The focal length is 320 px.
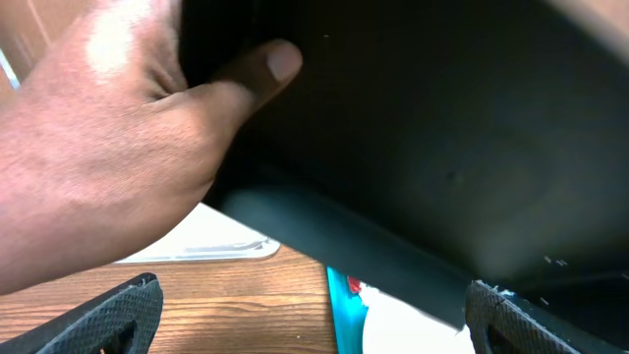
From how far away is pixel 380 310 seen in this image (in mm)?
251

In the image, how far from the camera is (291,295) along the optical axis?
0.974ft

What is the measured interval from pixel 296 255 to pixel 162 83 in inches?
10.75

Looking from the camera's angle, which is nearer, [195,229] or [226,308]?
[226,308]

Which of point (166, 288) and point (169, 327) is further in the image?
point (166, 288)

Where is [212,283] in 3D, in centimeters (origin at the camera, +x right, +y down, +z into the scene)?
(-10.2, 10.3, 31.3)

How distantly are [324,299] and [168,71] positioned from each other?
247mm

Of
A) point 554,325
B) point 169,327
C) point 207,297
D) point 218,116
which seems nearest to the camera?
point 554,325

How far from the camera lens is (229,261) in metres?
0.339

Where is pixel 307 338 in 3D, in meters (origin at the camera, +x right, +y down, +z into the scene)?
(-0.008, 0.130, 0.258)

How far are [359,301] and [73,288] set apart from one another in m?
0.283

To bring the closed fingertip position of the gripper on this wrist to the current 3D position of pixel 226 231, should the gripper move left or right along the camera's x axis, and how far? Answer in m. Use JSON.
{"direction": "left", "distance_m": 0.094}

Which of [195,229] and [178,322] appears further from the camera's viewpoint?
[195,229]

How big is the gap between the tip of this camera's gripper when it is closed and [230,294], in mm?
233

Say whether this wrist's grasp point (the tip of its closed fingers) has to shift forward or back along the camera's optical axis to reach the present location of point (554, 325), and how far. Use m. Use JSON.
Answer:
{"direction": "back", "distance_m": 0.030}

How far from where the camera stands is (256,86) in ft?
0.358

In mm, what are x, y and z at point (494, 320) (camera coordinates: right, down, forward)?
(46, 36, 81)

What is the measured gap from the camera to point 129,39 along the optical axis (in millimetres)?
86

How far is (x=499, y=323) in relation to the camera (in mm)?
79

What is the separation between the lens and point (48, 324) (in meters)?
0.062

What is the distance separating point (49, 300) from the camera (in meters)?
0.303

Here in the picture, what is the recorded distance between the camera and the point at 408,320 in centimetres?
25.6

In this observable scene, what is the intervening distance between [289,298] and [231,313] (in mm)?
53

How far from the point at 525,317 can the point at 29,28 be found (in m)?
0.735

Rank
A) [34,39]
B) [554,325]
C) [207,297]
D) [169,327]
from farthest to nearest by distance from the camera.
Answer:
[34,39] > [207,297] > [169,327] > [554,325]

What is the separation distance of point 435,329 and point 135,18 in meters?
0.272

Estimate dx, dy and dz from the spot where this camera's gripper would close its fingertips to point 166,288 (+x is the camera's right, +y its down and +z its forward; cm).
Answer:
(-14.5, 7.4, 21.4)
